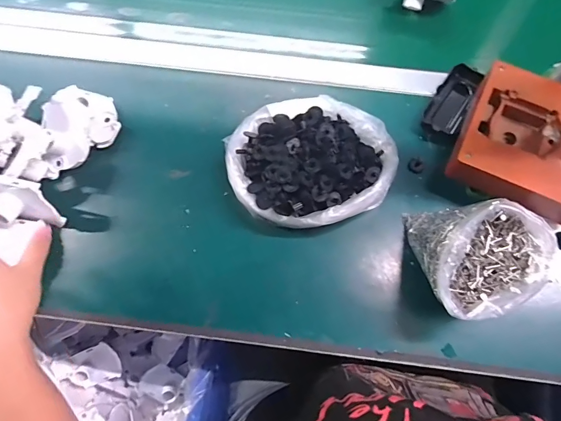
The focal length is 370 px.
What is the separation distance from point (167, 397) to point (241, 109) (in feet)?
1.75

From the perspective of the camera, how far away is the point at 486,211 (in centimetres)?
32.1

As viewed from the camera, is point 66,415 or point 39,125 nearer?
point 66,415

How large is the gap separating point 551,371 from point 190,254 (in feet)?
1.38

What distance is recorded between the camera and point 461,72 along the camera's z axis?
48.7cm

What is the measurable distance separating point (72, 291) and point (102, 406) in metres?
0.37

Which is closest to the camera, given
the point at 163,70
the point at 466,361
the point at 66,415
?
the point at 66,415

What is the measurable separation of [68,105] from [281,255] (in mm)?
323

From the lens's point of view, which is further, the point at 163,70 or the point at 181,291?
the point at 163,70

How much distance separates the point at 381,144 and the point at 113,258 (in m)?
0.35

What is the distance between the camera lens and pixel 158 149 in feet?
1.60

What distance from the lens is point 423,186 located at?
453mm

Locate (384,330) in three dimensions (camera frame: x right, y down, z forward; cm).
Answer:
(12.1, 13.7, 41.6)

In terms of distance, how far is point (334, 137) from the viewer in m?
0.43

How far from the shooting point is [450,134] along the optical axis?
1.500ft

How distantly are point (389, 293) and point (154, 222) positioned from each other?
0.968ft

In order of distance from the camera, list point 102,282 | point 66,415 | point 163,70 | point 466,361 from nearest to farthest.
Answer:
point 66,415
point 466,361
point 102,282
point 163,70

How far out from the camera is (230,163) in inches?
17.23

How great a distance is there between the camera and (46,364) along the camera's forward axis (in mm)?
617

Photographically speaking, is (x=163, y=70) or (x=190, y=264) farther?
(x=163, y=70)

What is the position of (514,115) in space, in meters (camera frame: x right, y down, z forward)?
(0.278, -0.114, 0.419)

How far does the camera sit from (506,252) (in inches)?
13.44

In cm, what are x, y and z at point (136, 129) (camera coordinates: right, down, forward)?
(-18.7, -10.6, 49.6)
